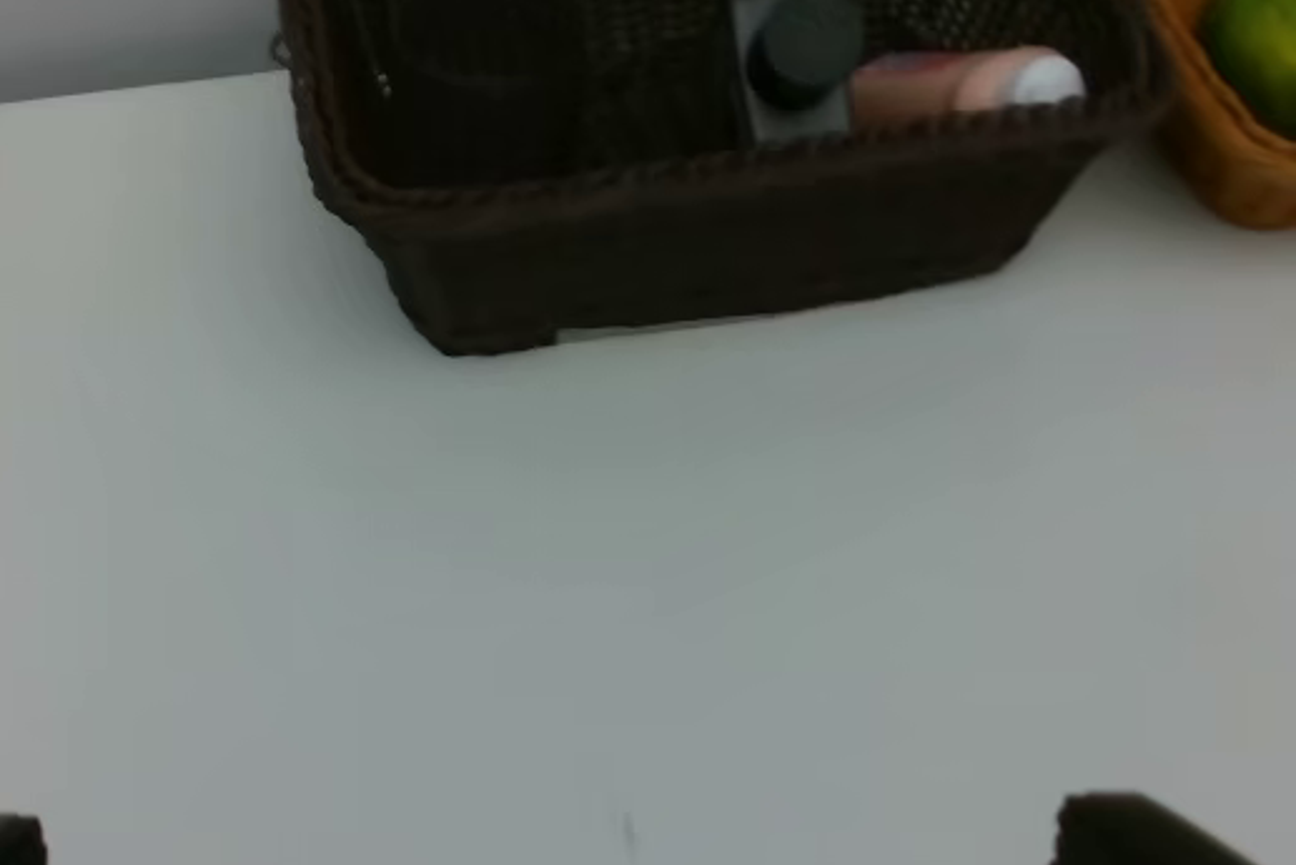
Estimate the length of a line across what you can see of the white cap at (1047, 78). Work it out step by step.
True size ~ 2.2 cm
Endpoints: (1013, 78), (1081, 78)
Size in pixels = 1081 - 1013 = 68 px
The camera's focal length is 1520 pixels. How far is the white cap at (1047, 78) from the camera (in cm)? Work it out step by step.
Distance = focal length * true size / size in pixels = 1520 * 2.2 / 68 = 49.2 cm
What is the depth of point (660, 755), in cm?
48.8
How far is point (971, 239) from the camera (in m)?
0.564
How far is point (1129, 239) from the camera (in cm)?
61.1
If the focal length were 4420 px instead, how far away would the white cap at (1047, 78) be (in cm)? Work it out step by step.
Distance = focal length * true size / size in pixels = 4420 * 2.2 / 68 = 143.0 cm
